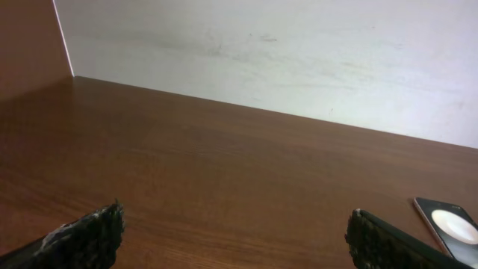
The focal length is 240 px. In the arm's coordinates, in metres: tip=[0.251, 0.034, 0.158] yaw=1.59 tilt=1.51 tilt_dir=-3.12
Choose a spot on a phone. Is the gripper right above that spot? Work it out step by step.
Phone: at (452, 225)
Spot straight below the gripper: below the image
Error right in the image ≈ 0.322 m
Error up in the image ≈ 0.170 m
Image right, in the arm's axes = (cos(yaw), sin(yaw)) = (cos(1.59), sin(1.59)) = (-0.019, 1.000)
Image up, in the arm's axes = (-sin(yaw), cos(yaw)) = (-1.000, -0.019)
Move = error right × image right + error up × image up = 0.322 × (-0.019, 1.000) + 0.170 × (-1.000, -0.019) = (-0.176, 0.319) m
Goal = tip + move = (0.251, 0.034) + (-0.176, 0.319) = (0.075, 0.353) m
Length of the move = √((-0.176)² + 0.319²) = 0.364 m
Lined up (within 0.02 m)? 0.364 ≥ 0.02, so no
